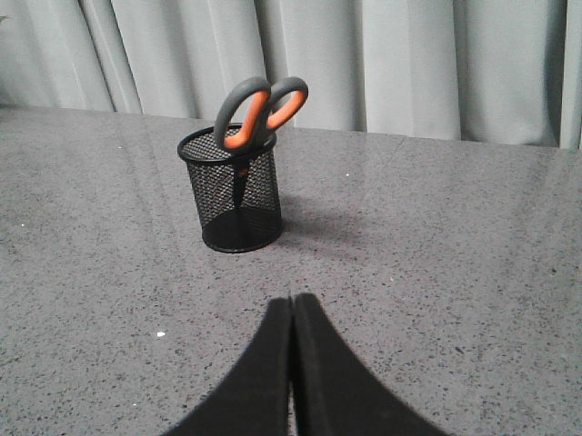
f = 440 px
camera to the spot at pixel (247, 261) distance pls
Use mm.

Somewhere near 402 millimeters.

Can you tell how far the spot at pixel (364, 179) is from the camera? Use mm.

Estimated at 520 millimeters.

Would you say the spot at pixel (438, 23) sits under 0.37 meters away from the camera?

no

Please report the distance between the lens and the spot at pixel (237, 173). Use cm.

It's about 37.3 centimeters away.

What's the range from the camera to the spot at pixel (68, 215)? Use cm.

The depth is 51.1 centimeters.

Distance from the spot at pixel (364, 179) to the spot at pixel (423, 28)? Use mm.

Around 193 millimeters, point to point.

